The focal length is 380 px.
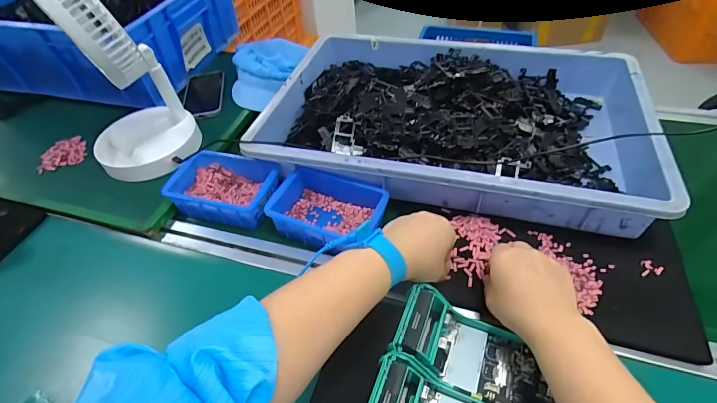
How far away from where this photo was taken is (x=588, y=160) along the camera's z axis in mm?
556

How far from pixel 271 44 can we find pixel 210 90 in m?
0.166

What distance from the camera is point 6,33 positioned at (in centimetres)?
64.1

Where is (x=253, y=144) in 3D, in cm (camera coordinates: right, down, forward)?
(-14.7, -8.0, 53.2)

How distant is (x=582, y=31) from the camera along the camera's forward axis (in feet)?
6.455

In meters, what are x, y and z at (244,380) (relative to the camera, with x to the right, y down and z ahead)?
(-0.069, 0.109, 0.229)

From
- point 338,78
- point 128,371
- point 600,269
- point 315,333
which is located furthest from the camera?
point 338,78

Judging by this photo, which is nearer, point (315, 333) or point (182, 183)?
point (315, 333)

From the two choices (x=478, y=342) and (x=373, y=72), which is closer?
(x=478, y=342)

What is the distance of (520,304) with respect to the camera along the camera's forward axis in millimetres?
346

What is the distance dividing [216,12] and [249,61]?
6.40 inches

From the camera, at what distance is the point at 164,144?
602 millimetres

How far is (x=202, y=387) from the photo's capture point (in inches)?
8.58

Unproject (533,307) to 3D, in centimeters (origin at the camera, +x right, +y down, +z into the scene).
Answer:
(15.6, 9.5, 33.8)

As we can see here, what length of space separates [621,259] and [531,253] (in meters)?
0.166

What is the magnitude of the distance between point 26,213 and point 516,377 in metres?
0.704

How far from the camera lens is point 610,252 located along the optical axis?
0.468 metres

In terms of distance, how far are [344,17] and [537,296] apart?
1.641 m

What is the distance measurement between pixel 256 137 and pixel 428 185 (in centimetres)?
25.8

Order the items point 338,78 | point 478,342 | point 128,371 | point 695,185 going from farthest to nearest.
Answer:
point 695,185, point 338,78, point 478,342, point 128,371

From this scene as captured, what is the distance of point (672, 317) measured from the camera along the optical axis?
408mm

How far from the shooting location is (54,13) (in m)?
0.398

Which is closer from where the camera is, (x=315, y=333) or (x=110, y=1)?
(x=315, y=333)
